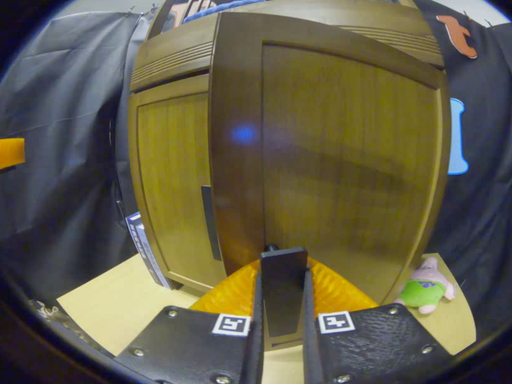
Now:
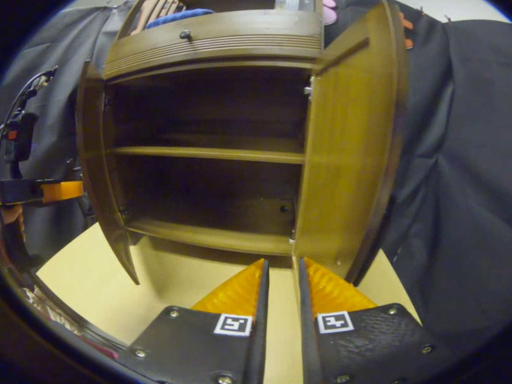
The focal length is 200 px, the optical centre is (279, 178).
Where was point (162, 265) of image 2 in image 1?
hidden
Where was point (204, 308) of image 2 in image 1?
on the gripper
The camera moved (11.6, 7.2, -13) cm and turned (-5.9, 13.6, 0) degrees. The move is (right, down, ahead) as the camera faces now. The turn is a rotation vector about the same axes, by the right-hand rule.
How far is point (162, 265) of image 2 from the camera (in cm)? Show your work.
Same point in image 1: hidden, so can't triangulate
Depth by eye ≈ 54.1 cm
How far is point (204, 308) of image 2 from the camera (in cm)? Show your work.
Same point in image 1: it moves with the camera, so can't triangulate
Depth by eye ≈ 7.9 cm
